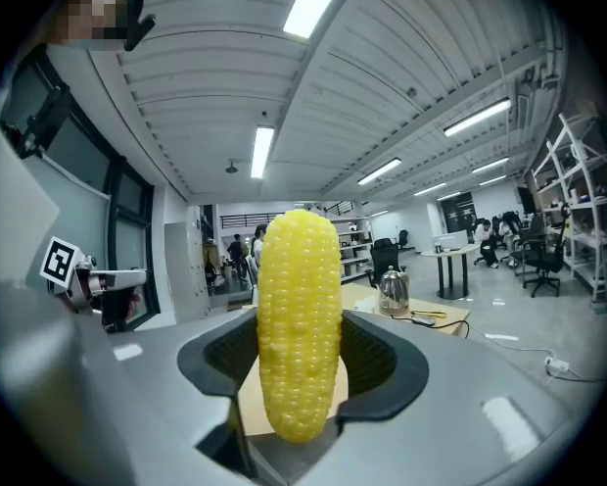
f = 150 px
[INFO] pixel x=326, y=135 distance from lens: 1.99 meters
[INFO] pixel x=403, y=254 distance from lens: 4.75 meters
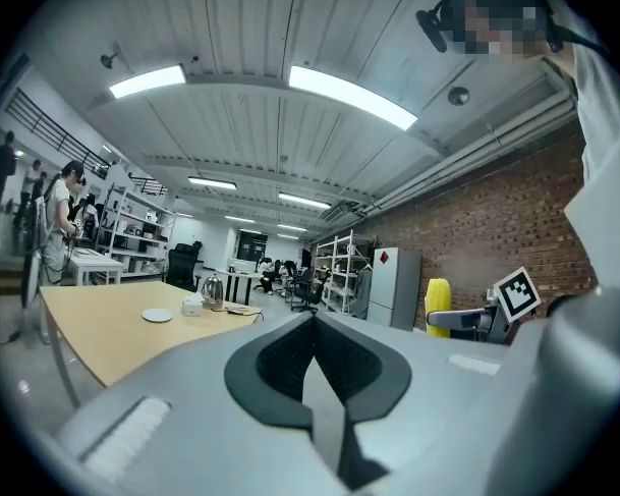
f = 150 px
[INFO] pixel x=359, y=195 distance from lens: 3.17 meters
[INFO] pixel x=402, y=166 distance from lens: 2.08 meters
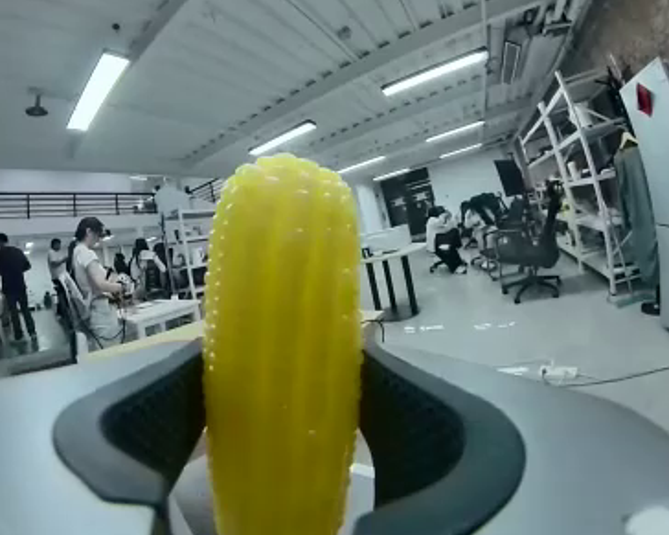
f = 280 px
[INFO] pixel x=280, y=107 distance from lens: 2.97 meters
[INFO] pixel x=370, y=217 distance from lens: 5.44 meters
